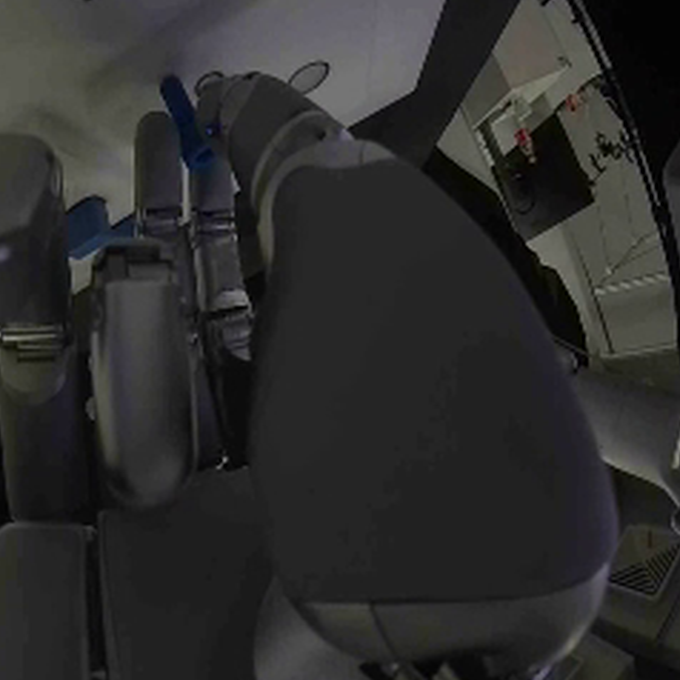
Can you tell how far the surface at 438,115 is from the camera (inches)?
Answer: 13.3 in
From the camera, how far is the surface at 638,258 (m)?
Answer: 2.667 m
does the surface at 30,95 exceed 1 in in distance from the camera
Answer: Yes
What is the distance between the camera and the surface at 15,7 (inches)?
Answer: 2.1 in
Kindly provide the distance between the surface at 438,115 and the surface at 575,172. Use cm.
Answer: 131.6 cm
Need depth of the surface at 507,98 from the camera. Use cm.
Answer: 116.5 cm
